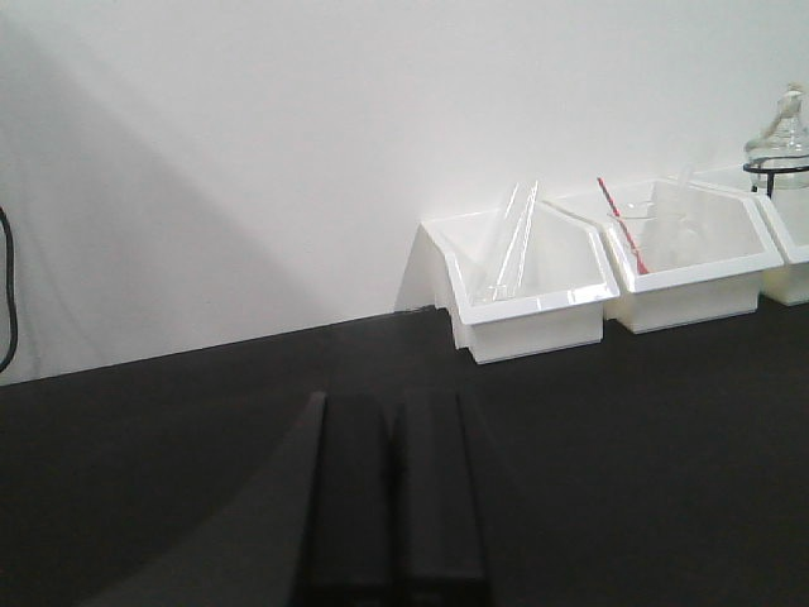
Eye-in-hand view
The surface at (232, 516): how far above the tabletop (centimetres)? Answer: About 22.8 cm.
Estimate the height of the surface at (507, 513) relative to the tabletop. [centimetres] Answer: About 22.1 cm.
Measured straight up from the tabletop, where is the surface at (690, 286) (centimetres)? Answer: About 4.3 cm.
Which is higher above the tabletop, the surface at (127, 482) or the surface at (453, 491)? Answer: The surface at (453, 491).
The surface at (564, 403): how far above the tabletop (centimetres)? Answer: About 0.0 cm.
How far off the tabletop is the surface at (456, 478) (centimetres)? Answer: About 22.2 cm.
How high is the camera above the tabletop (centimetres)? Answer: About 27.6 cm.
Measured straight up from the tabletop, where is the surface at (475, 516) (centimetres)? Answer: About 22.2 cm.
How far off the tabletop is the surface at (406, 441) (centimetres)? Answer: About 22.3 cm.
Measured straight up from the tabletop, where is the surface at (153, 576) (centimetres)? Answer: About 23.1 cm.
